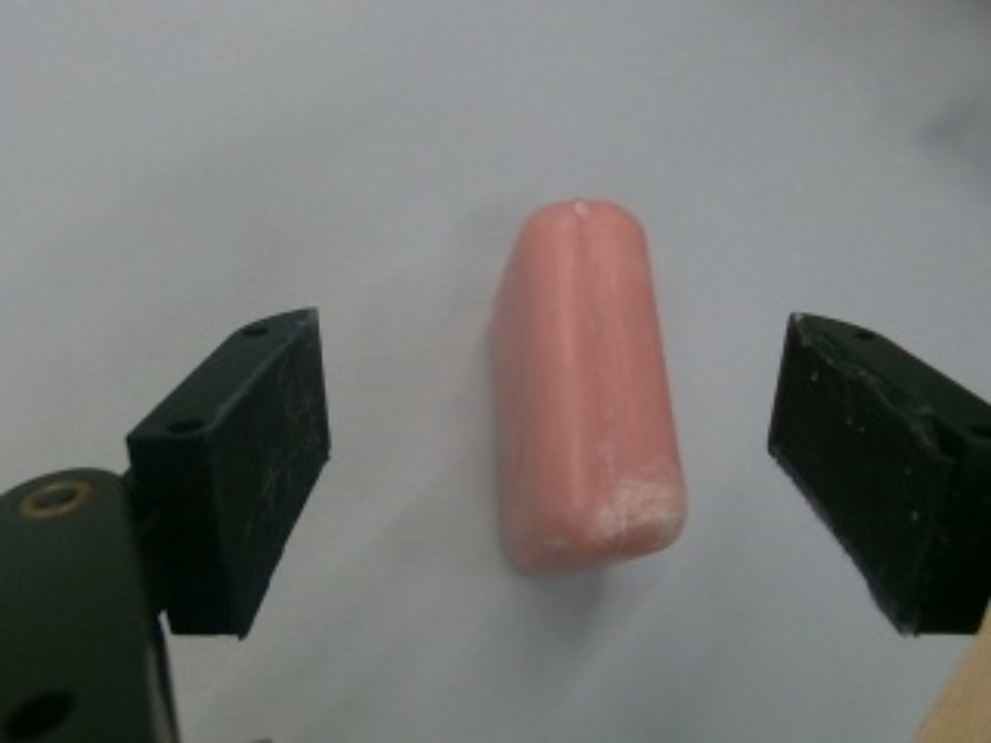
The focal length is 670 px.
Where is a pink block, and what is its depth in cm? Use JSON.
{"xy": [586, 407], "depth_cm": 12.8}
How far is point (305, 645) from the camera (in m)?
0.152
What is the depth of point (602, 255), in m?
0.140
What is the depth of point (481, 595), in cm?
16.2
